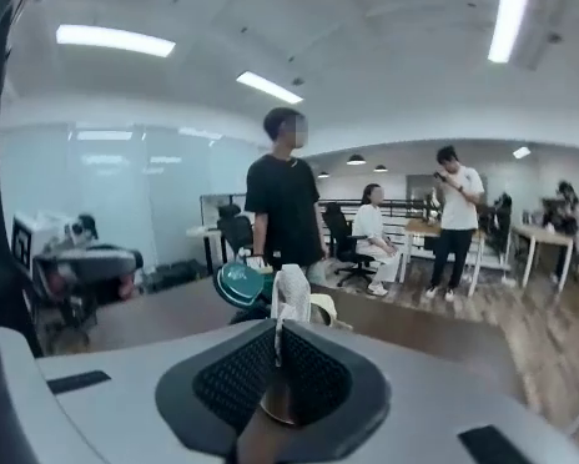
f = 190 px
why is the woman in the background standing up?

She isn't, she's sitting.

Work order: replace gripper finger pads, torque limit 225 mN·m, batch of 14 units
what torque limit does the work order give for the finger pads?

225 mN·m

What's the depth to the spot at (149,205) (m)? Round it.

2.4

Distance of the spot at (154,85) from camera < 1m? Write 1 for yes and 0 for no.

0

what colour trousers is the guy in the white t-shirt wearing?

black

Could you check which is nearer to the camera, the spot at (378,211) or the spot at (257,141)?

spot at (378,211)

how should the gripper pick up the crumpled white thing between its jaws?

Close the jaws slowly and squeeze lightly, since it looks soft and could tear or slip.

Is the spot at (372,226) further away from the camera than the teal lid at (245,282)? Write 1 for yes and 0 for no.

1

